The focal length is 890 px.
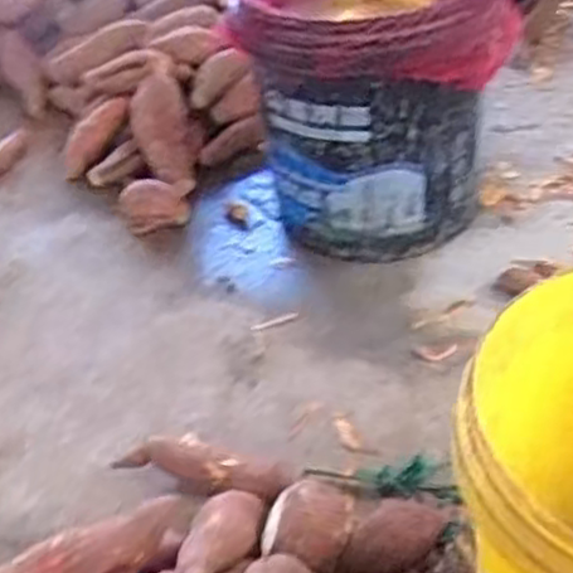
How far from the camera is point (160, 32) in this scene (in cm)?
161.9

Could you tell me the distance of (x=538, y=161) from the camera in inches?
56.49

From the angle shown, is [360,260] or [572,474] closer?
[572,474]

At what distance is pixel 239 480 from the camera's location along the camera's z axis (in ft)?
3.11

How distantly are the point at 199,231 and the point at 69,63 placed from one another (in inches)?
21.30

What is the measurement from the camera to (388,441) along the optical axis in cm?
101.0

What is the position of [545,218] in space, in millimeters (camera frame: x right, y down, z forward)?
(386, -101, 1321)

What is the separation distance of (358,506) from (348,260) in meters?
0.44

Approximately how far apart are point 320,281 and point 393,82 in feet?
0.99

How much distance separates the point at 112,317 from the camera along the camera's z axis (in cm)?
124.1

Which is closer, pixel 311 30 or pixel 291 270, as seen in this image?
pixel 311 30

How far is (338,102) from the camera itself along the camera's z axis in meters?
1.11

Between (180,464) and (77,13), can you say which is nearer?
(180,464)

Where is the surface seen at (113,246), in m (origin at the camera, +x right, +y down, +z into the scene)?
(-0.266, -0.062, 1.371)

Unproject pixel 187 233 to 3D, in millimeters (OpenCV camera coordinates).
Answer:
(-154, -82, 1381)

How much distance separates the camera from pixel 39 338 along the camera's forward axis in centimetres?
124.7

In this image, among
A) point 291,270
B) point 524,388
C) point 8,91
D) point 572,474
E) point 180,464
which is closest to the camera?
point 524,388

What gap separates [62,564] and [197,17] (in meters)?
1.17

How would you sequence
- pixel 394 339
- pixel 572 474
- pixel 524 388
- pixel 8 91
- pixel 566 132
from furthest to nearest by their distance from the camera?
pixel 8 91 > pixel 566 132 > pixel 394 339 > pixel 572 474 > pixel 524 388

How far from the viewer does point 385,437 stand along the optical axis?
1015 mm

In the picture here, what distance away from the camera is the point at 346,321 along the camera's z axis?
46.12 inches

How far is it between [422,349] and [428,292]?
10.9cm

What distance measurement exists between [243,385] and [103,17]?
3.564 ft
